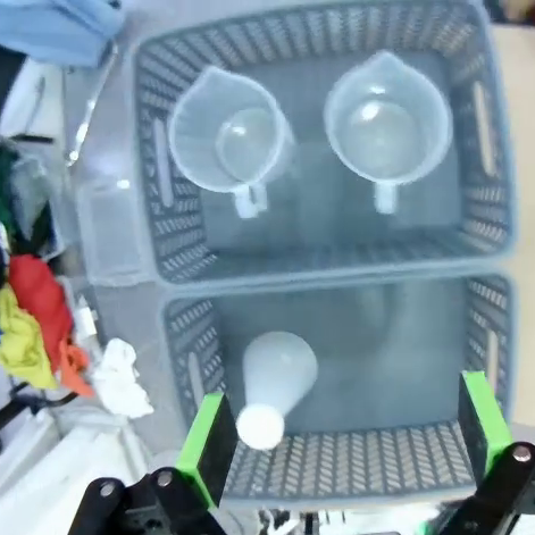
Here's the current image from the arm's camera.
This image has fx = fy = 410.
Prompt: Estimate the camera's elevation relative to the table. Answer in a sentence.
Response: It's 17.4 inches up.

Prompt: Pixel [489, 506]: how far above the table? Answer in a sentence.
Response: Its height is 14.9 inches.

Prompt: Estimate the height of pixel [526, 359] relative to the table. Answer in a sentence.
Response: Its height is 0.0 inches.

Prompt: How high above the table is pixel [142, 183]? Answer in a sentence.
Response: It's 5.1 inches up.

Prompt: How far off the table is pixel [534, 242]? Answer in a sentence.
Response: Its height is 0.0 inches.

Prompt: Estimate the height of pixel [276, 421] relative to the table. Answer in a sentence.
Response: It's 5.6 inches up.

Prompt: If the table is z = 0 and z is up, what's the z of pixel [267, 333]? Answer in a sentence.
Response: Its height is 0.8 inches.

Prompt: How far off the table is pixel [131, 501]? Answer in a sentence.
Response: It's 14.5 inches up.

